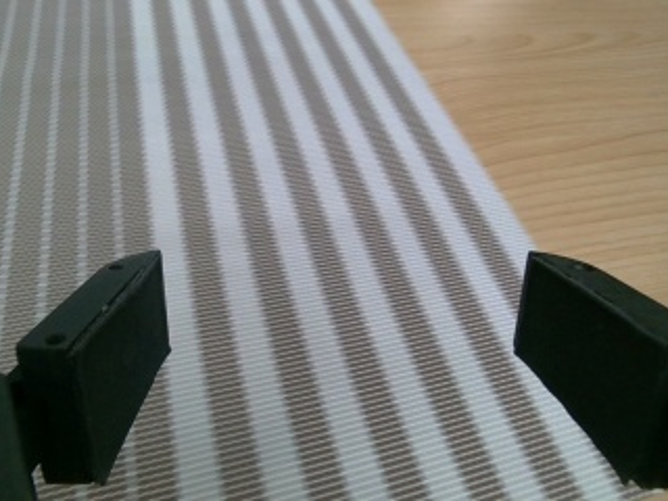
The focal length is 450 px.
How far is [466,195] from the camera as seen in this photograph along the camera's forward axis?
206mm

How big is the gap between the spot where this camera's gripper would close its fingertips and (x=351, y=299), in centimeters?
5.2

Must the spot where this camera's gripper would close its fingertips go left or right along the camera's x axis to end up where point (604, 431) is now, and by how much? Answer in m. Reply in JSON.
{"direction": "right", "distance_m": 0.042}

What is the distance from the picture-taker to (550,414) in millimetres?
152

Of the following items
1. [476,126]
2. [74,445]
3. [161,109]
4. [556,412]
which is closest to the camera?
[74,445]

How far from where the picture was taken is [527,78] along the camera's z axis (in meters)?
0.272

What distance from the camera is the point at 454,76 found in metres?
0.261

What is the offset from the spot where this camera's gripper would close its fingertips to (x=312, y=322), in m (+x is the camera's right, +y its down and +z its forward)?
(-0.009, 0.017, 0.043)

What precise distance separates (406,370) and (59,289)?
0.395 feet

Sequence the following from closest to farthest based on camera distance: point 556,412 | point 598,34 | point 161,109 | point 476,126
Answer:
point 556,412 → point 161,109 → point 476,126 → point 598,34

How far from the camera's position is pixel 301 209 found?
0.608ft

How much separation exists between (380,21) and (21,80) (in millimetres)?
204

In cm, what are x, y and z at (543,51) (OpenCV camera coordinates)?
(13.1, -12.6, 29.3)

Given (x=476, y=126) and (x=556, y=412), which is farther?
(x=476, y=126)

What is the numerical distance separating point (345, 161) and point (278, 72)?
2.82 inches

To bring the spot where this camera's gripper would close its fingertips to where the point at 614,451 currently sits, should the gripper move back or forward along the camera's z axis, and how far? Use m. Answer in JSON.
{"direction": "back", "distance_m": 0.039}

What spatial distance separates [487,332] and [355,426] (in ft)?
0.198

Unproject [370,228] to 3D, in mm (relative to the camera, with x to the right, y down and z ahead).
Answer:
(14, -9, 186)

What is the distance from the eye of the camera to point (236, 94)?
0.728ft

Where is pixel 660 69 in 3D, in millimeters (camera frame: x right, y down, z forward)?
(207, -115, 302)

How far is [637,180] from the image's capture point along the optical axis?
23.1 centimetres

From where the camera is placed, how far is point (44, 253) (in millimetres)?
155

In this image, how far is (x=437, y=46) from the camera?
27.8 centimetres

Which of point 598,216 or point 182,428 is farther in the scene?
point 598,216

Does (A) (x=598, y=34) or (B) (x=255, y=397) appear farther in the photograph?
(A) (x=598, y=34)

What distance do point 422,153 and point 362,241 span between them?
0.209 ft

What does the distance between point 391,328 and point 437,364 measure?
0.063ft
